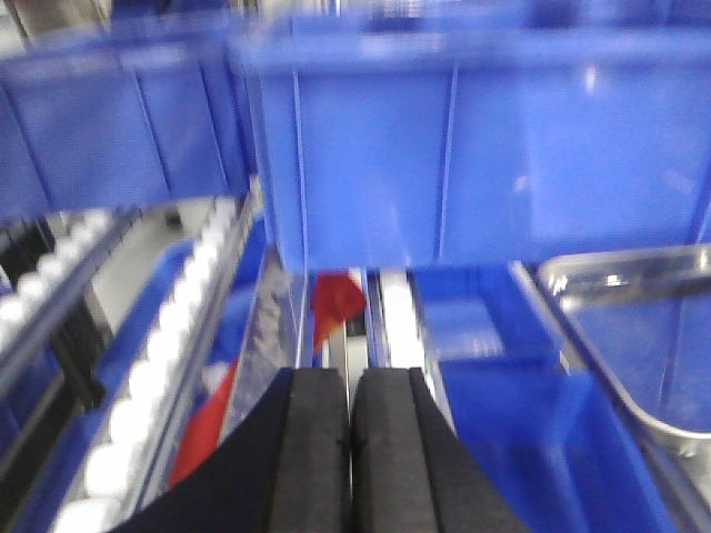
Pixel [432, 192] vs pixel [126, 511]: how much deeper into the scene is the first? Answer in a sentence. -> Subtracting the depth of pixel [126, 511] from that of pixel [432, 192] gives 11.4 centimetres.
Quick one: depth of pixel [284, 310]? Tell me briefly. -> The depth of pixel [284, 310] is 44.5 centimetres.
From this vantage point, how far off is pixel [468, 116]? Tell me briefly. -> Along the camera's viewing axis, pixel [468, 116] is 36.3 centimetres out.
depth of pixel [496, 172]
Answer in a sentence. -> In this image, the depth of pixel [496, 172] is roughly 38.3 centimetres.
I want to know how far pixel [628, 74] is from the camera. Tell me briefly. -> The distance between the lens and pixel [628, 74] is 35.8 centimetres.
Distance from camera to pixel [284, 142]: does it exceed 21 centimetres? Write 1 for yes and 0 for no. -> 1
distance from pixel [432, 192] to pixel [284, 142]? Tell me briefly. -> The estimated distance from pixel [284, 142] to pixel [432, 192] is 11.0 centimetres.
